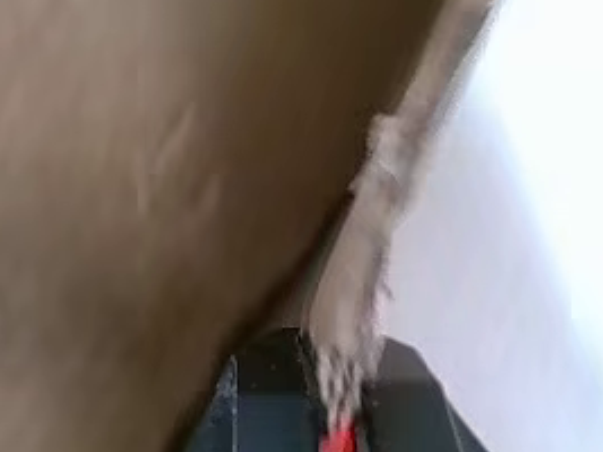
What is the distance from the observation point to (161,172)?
0.132m

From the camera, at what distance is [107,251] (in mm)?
133

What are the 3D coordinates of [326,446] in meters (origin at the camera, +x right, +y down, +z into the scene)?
(0.002, 0.017, 0.067)

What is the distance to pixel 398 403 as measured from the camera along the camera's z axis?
7.1 centimetres

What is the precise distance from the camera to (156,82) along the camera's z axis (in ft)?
0.421

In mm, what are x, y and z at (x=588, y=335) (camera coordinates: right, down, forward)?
(48, 19, 152)

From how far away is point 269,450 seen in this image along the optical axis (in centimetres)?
6.6

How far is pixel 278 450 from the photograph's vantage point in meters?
0.066

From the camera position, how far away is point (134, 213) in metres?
0.132

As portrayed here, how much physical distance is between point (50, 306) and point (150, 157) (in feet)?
0.087

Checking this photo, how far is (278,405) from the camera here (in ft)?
0.230

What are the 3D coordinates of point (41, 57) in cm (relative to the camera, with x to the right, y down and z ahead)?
(-3.5, -2.3, 12.1)

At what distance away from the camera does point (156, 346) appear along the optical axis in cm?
14.0
